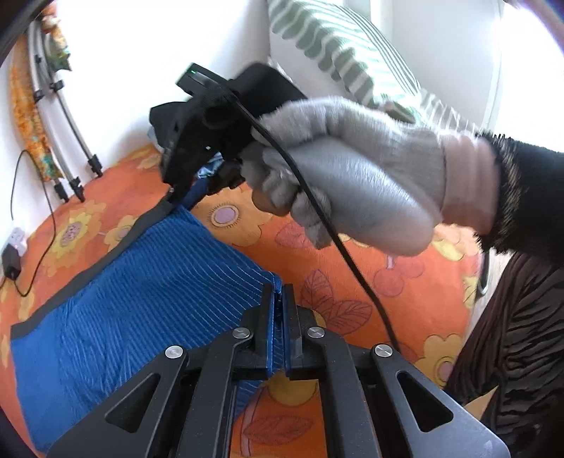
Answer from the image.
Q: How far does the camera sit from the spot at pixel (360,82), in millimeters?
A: approx. 386 millimeters
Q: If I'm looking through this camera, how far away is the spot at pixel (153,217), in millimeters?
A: approx. 212 millimeters
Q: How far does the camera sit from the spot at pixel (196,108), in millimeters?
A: approx. 112 millimeters
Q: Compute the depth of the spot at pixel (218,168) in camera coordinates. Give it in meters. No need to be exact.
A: approx. 0.21 meters
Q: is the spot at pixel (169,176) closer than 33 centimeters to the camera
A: yes
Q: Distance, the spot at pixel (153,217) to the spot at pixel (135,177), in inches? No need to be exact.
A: approx. 7 inches
